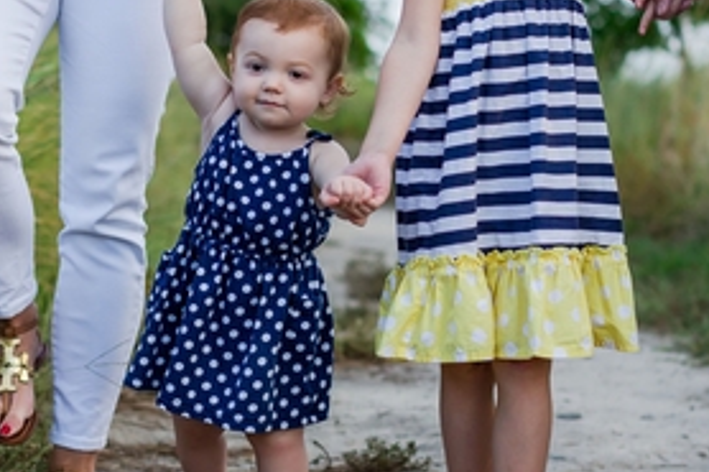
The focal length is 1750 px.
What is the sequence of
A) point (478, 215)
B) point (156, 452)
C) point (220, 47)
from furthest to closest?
point (220, 47) > point (156, 452) > point (478, 215)

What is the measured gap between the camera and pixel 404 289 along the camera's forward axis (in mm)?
3088

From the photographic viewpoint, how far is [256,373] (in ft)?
10.4

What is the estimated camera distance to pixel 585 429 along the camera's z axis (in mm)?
5026

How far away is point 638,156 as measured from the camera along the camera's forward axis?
1139cm

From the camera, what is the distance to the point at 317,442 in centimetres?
464

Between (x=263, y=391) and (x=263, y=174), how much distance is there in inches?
15.5

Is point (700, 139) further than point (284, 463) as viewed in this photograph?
Yes

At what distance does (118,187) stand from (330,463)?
4.14 ft

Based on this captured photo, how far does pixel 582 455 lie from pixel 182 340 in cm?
172

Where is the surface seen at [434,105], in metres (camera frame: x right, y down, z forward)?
(0.14, -0.23, 3.14)

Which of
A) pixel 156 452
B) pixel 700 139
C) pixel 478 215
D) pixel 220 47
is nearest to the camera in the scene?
pixel 478 215

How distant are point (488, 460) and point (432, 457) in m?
1.34

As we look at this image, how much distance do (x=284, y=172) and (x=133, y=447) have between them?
1.51m

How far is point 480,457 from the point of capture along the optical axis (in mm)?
3194

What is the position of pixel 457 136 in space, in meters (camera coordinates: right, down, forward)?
(0.18, -0.17, 3.07)

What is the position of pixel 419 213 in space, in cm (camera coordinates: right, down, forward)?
(11, -4, 311)

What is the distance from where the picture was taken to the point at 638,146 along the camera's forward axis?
11491 millimetres

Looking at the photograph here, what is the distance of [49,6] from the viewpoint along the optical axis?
10.8ft

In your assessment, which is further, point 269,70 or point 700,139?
point 700,139

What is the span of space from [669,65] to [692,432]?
7.92 m

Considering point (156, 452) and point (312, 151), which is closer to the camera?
point (312, 151)

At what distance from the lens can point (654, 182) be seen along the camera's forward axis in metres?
11.2
